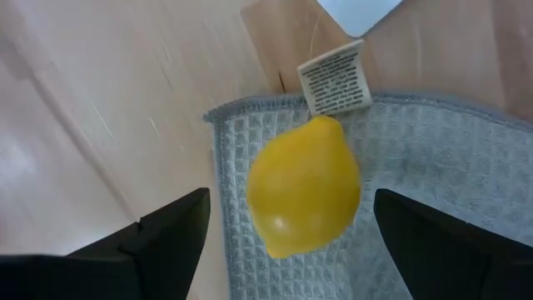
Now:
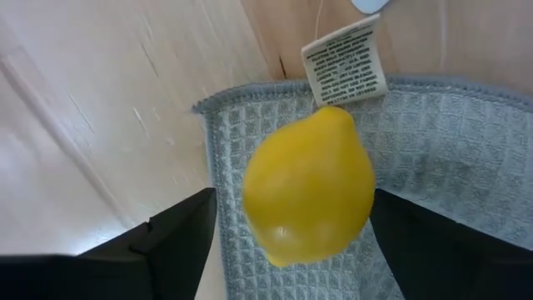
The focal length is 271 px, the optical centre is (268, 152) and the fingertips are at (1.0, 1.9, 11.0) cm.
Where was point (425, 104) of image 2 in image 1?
[405, 114]
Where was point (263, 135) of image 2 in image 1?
[264, 141]
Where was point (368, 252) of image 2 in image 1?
[358, 247]
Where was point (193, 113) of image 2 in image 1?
[204, 122]
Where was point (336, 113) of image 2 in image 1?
[327, 122]
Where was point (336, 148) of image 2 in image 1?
[328, 151]
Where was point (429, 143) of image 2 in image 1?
[409, 148]
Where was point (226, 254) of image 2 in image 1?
[229, 251]
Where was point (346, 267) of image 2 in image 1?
[338, 261]
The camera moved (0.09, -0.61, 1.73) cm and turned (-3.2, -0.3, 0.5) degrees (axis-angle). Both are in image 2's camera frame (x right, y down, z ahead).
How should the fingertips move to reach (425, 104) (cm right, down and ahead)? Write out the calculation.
Match in image 1: (405, 114)
Lens distortion: small, but the parallax is too slight for a reliable depth
Depth ~ 11.4 cm
Right of the camera = (x - centre x) * depth / focal length = (425 - 268) * 11.4 / 271 = 6.6 cm
Down from the camera = (y - centre y) * depth / focal length = (104 - 152) * 11.4 / 271 = -2.0 cm
From the fingertips = (right, down, depth) - fingertips = (6.6, -2.0, 11.4) - (1.0, 1.9, 11.0) = (5.6, -3.9, 0.4) cm
Would closing now pinch that exact spot? no
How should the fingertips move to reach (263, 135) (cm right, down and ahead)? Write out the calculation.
Match in image 1: (264, 141)
Lens distortion: small
Without the rotation = (264, 141) rotated by (3.2, 0.3, -0.5) degrees = (265, 126)
Shift in y = 126 - 135 = -9 px, too small to triangulate
Depth ~ 13.6 cm
Right of the camera = (x - centre x) * depth / focal length = (263 - 268) * 13.6 / 271 = -0.3 cm
Down from the camera = (y - centre y) * depth / focal length = (135 - 152) * 13.6 / 271 = -0.9 cm
From the fingertips = (right, down, depth) - fingertips = (-0.3, -0.9, 13.6) - (1.0, 1.9, 11.0) = (-1.3, -2.8, 2.6) cm
Would closing now pinch that exact spot? no
